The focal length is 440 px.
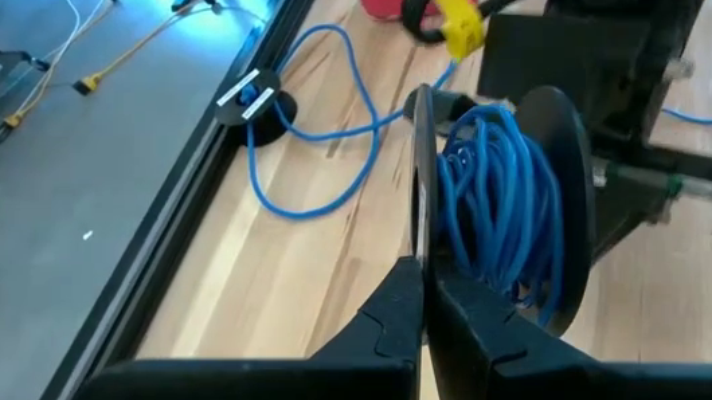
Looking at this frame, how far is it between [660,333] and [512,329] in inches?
8.44

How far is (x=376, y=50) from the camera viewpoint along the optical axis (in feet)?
1.401

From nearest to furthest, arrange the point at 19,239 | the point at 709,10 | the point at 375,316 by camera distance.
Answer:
the point at 375,316 → the point at 709,10 → the point at 19,239

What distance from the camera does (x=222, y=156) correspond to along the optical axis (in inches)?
16.17

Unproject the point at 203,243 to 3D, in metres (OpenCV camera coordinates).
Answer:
(-0.129, 0.037, 0.374)

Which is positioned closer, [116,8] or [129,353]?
[129,353]

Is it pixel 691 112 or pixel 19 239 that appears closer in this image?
pixel 691 112

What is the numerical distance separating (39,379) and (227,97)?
5.294 feet

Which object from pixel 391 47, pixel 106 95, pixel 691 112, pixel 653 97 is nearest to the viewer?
pixel 653 97

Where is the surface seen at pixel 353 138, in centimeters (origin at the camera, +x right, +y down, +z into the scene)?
(-0.1, -5.3, 37.7)

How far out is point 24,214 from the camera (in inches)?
81.78

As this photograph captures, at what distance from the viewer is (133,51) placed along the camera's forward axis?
2.614 meters

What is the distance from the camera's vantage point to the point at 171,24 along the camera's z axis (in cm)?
264.5

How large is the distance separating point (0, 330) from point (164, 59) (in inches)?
59.57

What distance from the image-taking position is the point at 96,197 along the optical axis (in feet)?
6.404

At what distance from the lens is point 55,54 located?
292.2cm

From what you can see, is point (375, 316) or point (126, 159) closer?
point (375, 316)

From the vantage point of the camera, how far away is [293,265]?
12.97 inches

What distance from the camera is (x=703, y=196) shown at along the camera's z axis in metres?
0.176

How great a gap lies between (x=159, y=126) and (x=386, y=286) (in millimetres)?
2248

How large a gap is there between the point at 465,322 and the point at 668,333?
219mm

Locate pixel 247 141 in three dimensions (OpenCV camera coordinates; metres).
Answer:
(-0.099, -0.053, 0.403)

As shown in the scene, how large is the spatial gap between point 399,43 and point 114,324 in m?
0.345
